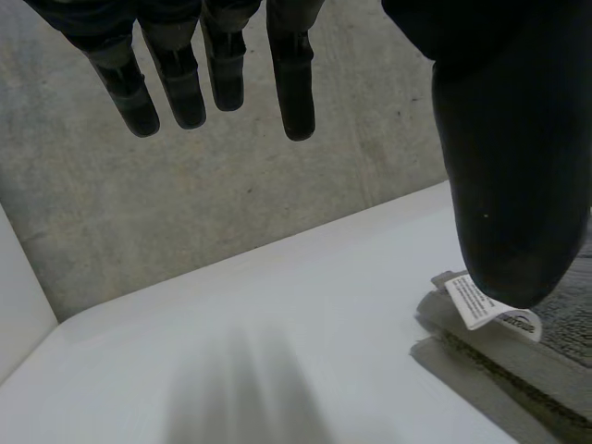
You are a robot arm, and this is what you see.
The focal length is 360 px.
[request] Estimate the true distance between the spot at pixel (303,162) and the spot at pixel (208,213).
[reply] The distance from the spot at pixel (303,162) to the spot at pixel (208,213) is 18.8cm.
[request] the depth at the spot at pixel (208,228)?
[reply] Judging by eye, the spot at pixel (208,228) is 61.9cm from the camera.
[request] Guess how far the spot at pixel (317,56) is from the lens.
[reply] The distance between the lens and the spot at pixel (317,56) is 62.2cm.
[request] Estimate the distance between the camera and the spot at pixel (28,100).
[reply] Judging by eye, the spot at pixel (28,100) is 53.0cm from the camera.
[request] Guess how far the spot at pixel (340,129) is from the lens.
[reply] Judging by eye, the spot at pixel (340,129) is 65.1cm from the camera.
[request] Camera-to-spot at pixel (208,213) range?
[reply] In this image, the depth of the spot at pixel (208,213) is roughly 61.6cm.
[request] Quick sanity check: the spot at pixel (303,162) more than 120cm out from the camera?
[reply] no
